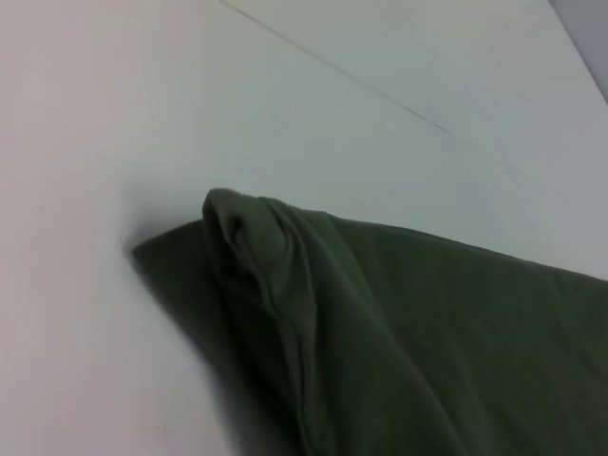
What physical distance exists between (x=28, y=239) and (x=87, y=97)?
67 millimetres

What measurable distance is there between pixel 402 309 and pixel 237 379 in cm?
11.3

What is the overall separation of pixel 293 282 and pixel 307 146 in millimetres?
103

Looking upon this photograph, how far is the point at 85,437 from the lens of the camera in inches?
5.99

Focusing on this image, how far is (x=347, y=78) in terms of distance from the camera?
0.364 metres

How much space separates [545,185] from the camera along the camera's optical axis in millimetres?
517

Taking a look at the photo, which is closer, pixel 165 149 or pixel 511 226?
pixel 165 149

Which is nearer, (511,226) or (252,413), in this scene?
(252,413)

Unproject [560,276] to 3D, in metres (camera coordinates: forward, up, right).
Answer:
(0.398, -0.031, 0.179)

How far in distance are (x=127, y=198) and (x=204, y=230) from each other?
2.9 cm

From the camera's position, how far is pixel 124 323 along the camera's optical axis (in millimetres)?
176

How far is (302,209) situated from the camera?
0.260 meters

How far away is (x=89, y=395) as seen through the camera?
0.519 feet

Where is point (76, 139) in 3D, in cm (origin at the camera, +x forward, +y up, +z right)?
(19.9, 3.2, -7.5)

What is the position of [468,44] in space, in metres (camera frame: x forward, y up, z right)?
(0.578, 0.186, 0.169)

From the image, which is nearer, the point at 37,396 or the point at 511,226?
the point at 37,396

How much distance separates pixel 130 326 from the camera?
17.7 centimetres

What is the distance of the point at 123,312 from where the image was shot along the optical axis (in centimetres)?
17.8

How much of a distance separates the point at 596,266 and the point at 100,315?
1.469 feet

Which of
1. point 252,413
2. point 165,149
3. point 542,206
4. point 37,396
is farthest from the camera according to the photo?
point 542,206

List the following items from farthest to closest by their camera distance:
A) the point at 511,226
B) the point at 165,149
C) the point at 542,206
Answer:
the point at 542,206
the point at 511,226
the point at 165,149

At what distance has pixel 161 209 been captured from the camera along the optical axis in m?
0.208

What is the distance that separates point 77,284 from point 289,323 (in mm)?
71
